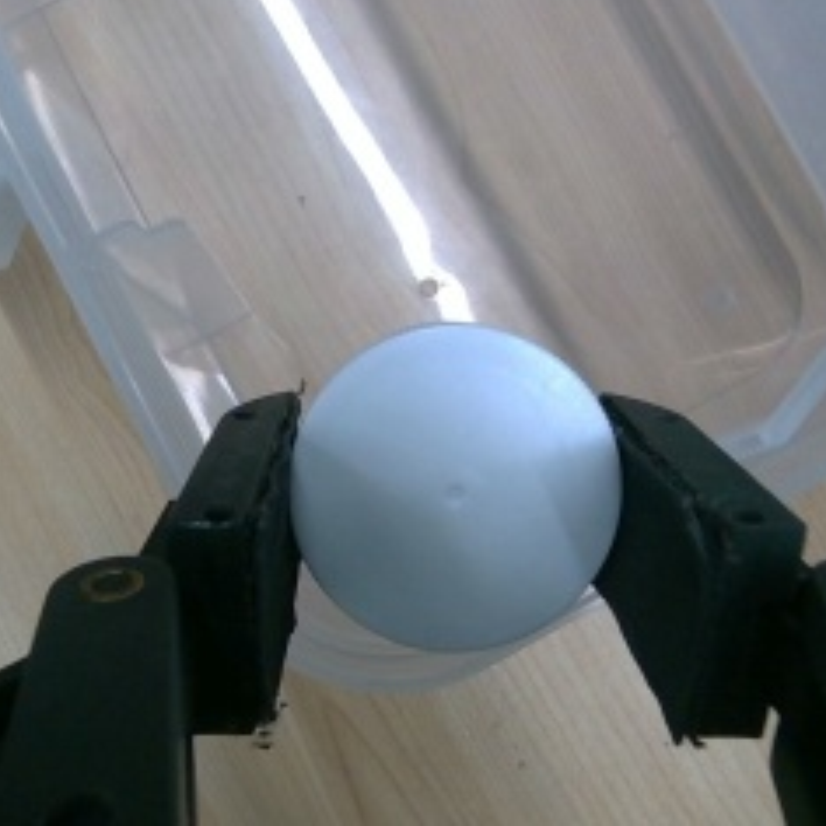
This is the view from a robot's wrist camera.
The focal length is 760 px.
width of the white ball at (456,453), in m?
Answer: I'd say 0.038 meters.
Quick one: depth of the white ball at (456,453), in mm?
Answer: Around 86 millimeters.
